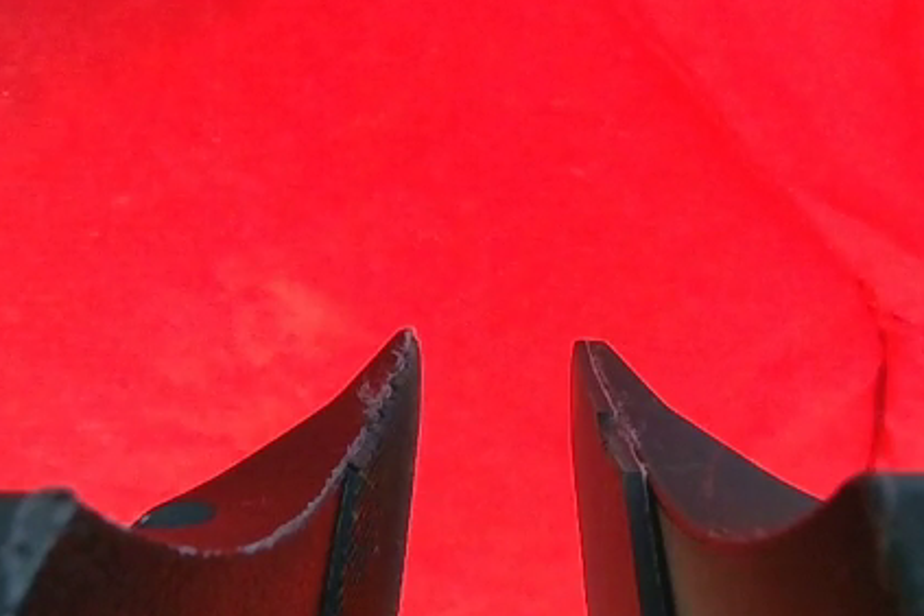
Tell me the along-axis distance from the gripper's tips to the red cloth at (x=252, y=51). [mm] 75
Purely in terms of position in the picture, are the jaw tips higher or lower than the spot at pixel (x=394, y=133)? lower
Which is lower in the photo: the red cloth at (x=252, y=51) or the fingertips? the fingertips
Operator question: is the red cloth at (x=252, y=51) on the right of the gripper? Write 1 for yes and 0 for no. 0
